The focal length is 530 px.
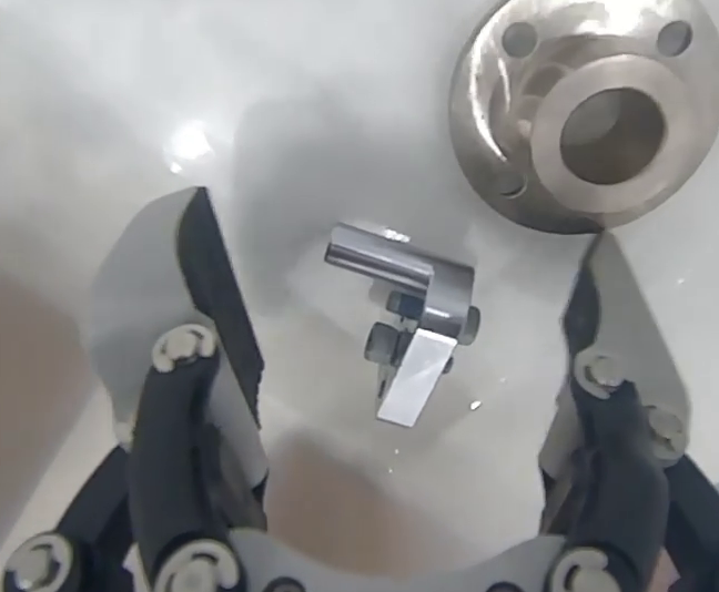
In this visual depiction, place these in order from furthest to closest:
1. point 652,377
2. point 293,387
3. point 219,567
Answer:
point 293,387 > point 652,377 > point 219,567

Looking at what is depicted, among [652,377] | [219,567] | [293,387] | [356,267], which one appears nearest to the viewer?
[219,567]

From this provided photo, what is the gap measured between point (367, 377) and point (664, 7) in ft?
0.380

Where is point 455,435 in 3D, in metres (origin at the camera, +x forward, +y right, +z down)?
(0.169, 0.030, 0.043)

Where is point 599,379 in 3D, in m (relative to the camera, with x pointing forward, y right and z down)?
(0.089, 0.040, 0.014)

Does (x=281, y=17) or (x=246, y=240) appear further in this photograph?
(x=246, y=240)

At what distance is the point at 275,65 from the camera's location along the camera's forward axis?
0.109 m

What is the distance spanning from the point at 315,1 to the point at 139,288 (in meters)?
0.066

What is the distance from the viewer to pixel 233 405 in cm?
9.1

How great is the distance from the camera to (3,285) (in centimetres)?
13.4

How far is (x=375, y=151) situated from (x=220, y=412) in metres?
0.065

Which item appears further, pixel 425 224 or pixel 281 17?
pixel 425 224

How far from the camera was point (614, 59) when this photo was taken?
0.327 feet

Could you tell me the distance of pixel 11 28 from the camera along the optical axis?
0.105 metres

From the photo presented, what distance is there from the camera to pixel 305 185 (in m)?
0.124

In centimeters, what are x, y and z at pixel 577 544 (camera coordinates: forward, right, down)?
(6.9, 2.7, 3.1)

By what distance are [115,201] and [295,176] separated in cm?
4.5

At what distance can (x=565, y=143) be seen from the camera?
11.0 centimetres

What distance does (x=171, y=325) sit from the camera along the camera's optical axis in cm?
9.3

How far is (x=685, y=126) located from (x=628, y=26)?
0.082 ft

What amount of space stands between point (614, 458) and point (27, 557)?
84 mm

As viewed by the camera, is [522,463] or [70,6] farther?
[522,463]

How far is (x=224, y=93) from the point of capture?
0.369 ft
